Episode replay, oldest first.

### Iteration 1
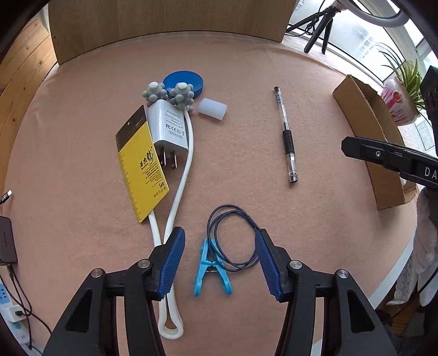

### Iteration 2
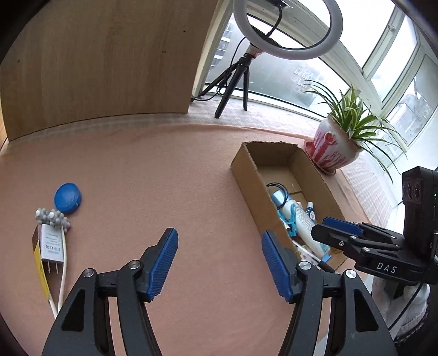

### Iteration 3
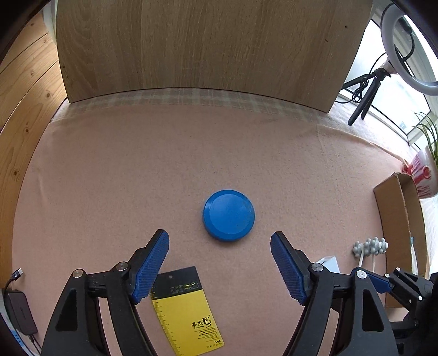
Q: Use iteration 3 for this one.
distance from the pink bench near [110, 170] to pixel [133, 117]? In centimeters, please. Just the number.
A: 8.8
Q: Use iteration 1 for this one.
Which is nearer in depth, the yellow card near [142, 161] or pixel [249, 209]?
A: yellow card near [142, 161]
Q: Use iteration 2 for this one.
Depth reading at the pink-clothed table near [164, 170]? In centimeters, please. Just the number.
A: 27.5
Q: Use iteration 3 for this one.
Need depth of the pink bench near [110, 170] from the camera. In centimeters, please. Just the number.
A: 16.7
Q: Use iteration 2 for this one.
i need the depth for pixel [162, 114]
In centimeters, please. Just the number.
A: 36.3
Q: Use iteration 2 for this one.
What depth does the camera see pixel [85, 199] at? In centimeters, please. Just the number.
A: 19.6
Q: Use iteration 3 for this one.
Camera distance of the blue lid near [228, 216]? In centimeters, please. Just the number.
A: 15.6
